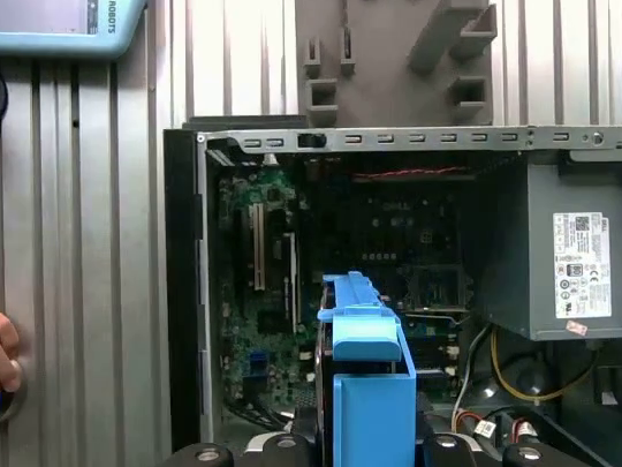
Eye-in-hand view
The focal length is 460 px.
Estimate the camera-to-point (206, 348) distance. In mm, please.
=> 316 mm
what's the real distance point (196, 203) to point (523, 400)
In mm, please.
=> 387 mm
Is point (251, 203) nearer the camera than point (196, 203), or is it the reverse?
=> point (196, 203)
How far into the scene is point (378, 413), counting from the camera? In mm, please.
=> 111 mm
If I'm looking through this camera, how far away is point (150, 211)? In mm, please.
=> 488 mm
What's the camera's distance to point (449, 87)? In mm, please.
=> 475 mm
